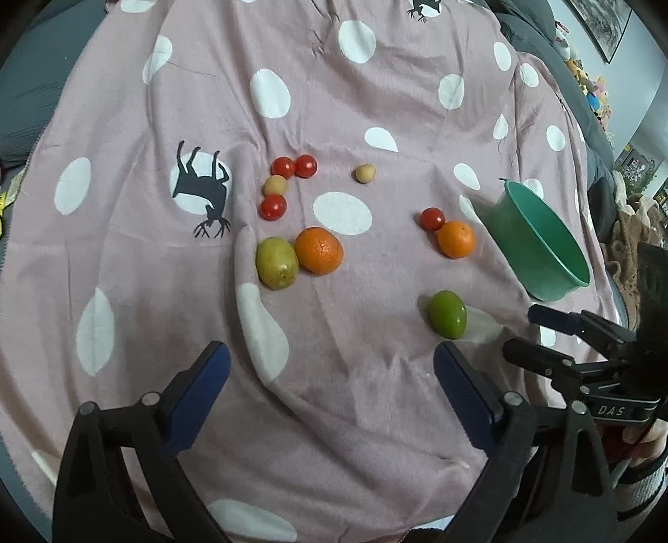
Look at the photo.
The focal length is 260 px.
- If I'm looking through this camera, how far away is the point at x=117, y=344? Tell me briefly.
- Around 0.134 m.
- Tell me how far into the scene the point at x=524, y=146 sits, measured from the camera. Tell me briefly.
- About 0.446 m.
- Compute the depth of the point at x=251, y=321 in camera coordinates. Tell me briefly.
- Its depth is about 0.154 m.
- Tell me how far into the scene the point at x=197, y=376 sits, measured from the camera. Tell me briefly.
- The camera is 0.078 m from the point at x=197, y=376.
- Which is the far one, the point at x=402, y=286 or the point at x=241, y=483? Tell me briefly.
- The point at x=402, y=286 is more distant.
- If I'm looking through this camera, how far away is the point at x=270, y=393? Tell me briefly.
- Depth: 0.151 m.
